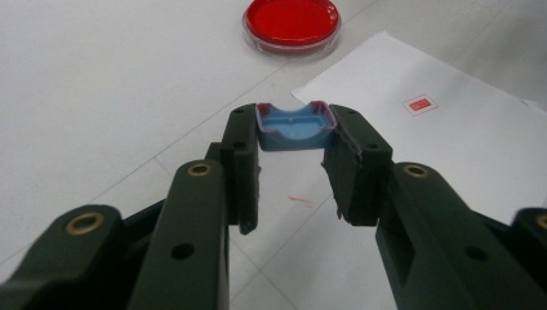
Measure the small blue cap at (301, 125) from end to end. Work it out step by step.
Real span ≈ 2.3 cm
Edges: (259, 128), (337, 124)
Span in pixels = √((337 − 259)² + (128 − 124)²) = 78 px
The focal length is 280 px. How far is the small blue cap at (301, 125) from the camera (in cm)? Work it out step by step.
Distance from the camera = focal length × real span ÷ span in pixels = 280 × 2.3 ÷ 78 = 8.3 cm
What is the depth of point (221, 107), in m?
0.192
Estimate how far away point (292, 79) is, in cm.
20.7
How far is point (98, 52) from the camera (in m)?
0.225
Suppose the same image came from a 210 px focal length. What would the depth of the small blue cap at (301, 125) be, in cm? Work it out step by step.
Distance from the camera = focal length × real span ÷ span in pixels = 210 × 2.3 ÷ 78 = 6.2 cm
